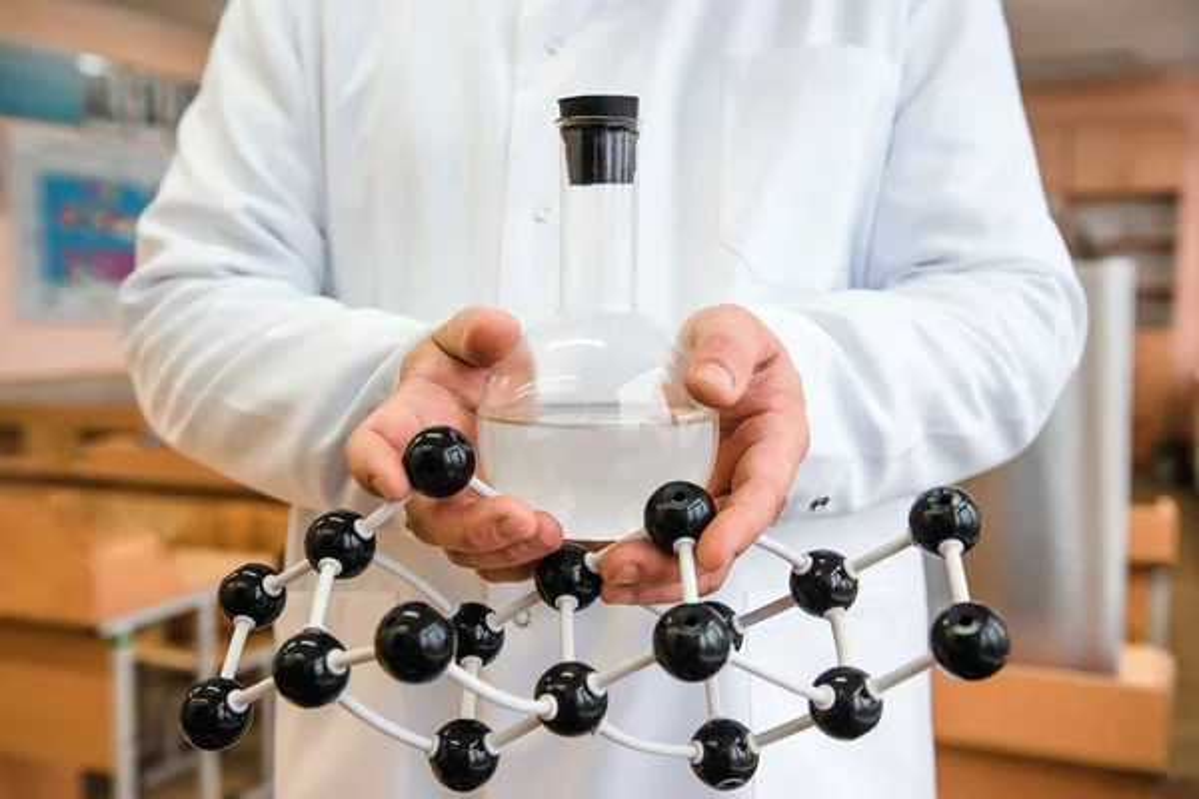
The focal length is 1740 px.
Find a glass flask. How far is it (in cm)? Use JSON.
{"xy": [596, 356], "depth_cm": 67.5}
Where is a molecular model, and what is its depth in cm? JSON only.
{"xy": [576, 590], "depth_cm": 63.5}
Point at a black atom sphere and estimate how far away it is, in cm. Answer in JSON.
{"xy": [414, 644], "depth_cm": 56.3}
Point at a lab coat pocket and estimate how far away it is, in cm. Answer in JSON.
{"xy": [802, 158], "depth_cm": 100.9}
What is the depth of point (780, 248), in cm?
100.1
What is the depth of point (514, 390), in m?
0.67
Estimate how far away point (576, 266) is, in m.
0.70
